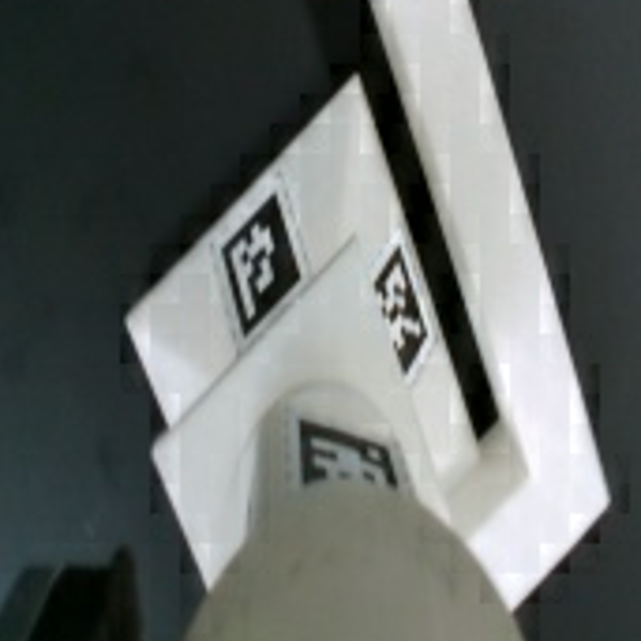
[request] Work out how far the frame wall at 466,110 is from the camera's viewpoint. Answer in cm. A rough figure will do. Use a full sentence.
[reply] The range from the camera to the frame wall at 466,110 is 16 cm.
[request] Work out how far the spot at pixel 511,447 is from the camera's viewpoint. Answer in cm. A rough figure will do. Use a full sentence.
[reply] The range from the camera to the spot at pixel 511,447 is 19 cm.
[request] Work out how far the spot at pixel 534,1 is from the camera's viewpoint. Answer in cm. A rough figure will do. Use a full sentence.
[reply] The range from the camera to the spot at pixel 534,1 is 19 cm.
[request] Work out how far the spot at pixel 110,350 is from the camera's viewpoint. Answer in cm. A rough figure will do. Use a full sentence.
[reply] The range from the camera to the spot at pixel 110,350 is 20 cm.
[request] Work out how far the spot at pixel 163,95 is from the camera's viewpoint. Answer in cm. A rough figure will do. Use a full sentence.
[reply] The range from the camera to the spot at pixel 163,95 is 19 cm.
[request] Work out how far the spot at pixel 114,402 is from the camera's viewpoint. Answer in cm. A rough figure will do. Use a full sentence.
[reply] The range from the camera to the spot at pixel 114,402 is 20 cm.
